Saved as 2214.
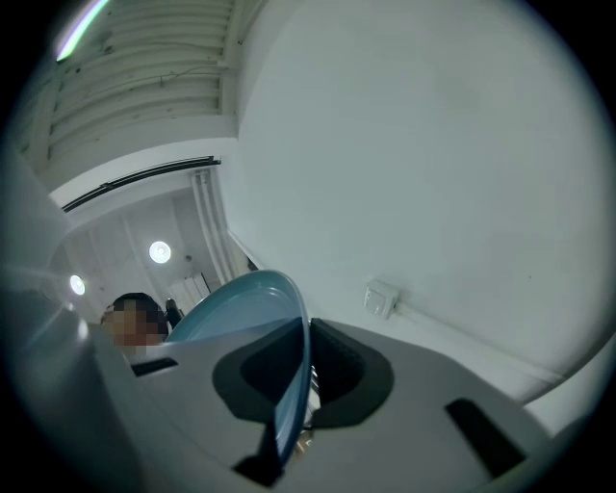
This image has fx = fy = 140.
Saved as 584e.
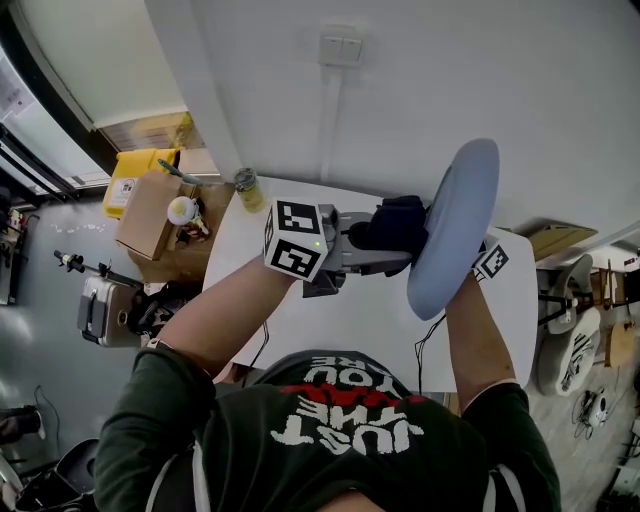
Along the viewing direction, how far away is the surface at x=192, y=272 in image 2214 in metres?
3.04 m
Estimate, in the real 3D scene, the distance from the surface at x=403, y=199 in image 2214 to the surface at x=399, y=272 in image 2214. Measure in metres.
0.17 m
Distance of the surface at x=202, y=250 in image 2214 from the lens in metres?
3.06 m
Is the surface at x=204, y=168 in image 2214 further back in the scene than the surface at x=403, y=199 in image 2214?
yes
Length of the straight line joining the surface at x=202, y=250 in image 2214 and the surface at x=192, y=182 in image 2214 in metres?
1.59 m
